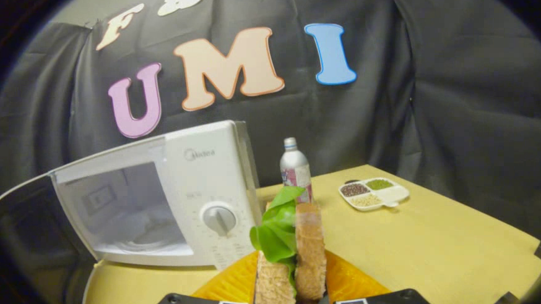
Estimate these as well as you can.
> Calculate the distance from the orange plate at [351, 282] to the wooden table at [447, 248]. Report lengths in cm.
28.5 centimeters
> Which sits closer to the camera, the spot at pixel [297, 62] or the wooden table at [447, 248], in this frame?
the wooden table at [447, 248]
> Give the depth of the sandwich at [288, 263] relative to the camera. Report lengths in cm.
8.6 centimeters
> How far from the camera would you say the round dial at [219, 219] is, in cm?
22.9 centimeters
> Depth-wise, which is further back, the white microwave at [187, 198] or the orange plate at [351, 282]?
the white microwave
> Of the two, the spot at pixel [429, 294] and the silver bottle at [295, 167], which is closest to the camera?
the spot at pixel [429, 294]
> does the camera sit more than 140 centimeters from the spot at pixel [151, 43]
no
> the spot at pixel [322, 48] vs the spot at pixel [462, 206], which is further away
the spot at pixel [322, 48]
